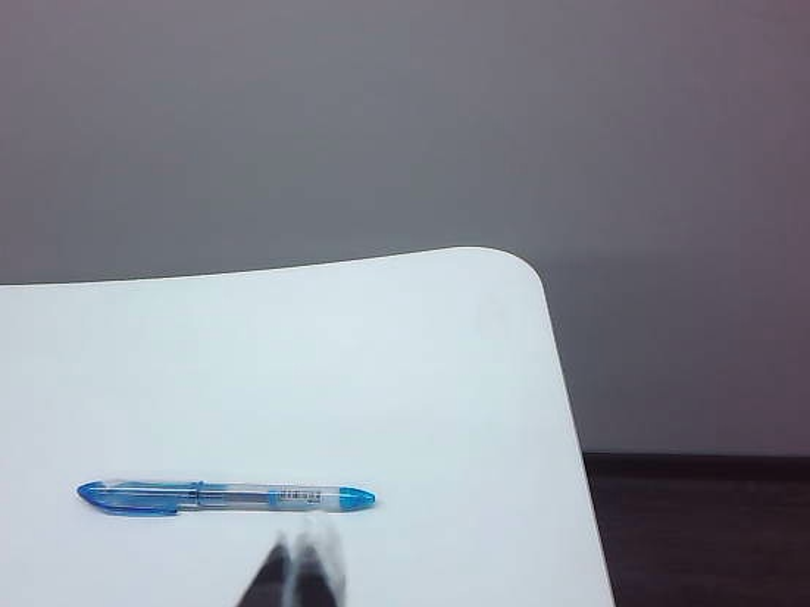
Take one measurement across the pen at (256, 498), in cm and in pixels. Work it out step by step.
Actual span ≈ 15.0 cm
Opposite edges: (83, 498), (375, 498)
Span in pixels = 375 − 83 = 292 px
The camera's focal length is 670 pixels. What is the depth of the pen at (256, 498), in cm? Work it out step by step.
Depth = focal length × actual span / span in pixels = 670 × 15.0 / 292 = 34.4 cm
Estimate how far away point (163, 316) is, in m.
0.458
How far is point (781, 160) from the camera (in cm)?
71.8
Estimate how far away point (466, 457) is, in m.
0.338
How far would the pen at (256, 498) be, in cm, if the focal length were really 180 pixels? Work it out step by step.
Depth = focal length × actual span / span in pixels = 180 × 15.0 / 292 = 9.2 cm
